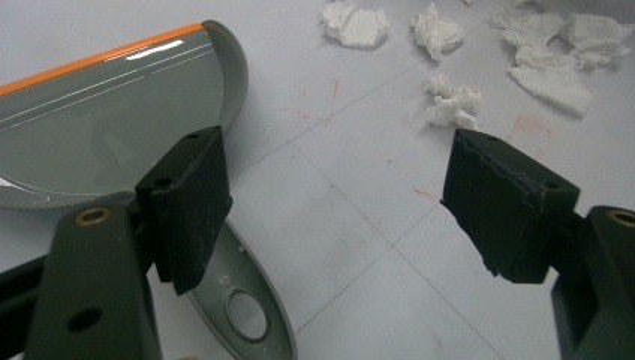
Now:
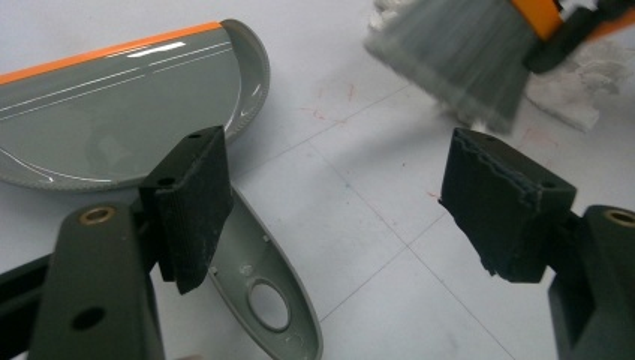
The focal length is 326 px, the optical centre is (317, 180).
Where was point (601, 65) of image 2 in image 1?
[597, 45]
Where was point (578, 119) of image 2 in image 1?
[572, 104]
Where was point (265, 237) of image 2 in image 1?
[241, 248]
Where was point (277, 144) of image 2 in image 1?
[260, 147]
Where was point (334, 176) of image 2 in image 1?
[318, 177]
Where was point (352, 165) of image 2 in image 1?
[336, 165]
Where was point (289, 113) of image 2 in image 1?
[272, 114]
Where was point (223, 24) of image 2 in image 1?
[204, 26]
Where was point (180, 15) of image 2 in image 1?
[161, 18]
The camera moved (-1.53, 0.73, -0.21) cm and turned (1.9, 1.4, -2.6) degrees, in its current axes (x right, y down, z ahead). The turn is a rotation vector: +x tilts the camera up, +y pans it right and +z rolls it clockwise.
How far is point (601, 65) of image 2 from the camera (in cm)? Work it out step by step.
In image 1: (597, 45)
Lens distortion: small
Without the rotation = (597, 45) rotated by (-1.9, -1.4, 2.6) degrees = (586, 72)
Shift in x = 586 − 601 = -15 px
Pixels from centre = 586 − 317 = 269 px
Depth = (focal length × move right − pixels from centre × move ahead) ÷ shift = (326 × (-1.53) − 269 × (-0.21)) ÷ (-15) = (-498.78 − (-56.49)) ÷ (-15) = -442.29 ÷ (-15) = 29.5 cm
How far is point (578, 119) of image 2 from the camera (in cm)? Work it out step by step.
In image 1: (572, 104)
Lens distortion: small
Without the rotation = (572, 104) rotated by (-1.9, -1.4, 2.6) degrees = (561, 128)
Shift in x = 561 − 578 = -17 px
Pixels from centre = 561 − 317 = 244 px
Depth = (focal length × move right − pixels from centre × move ahead) ÷ shift = (326 × (-1.53) − 244 × (-0.21)) ÷ (-17) = (-498.78 − (-51.24)) ÷ (-17) = -447.54 ÷ (-17) = 26.3 cm
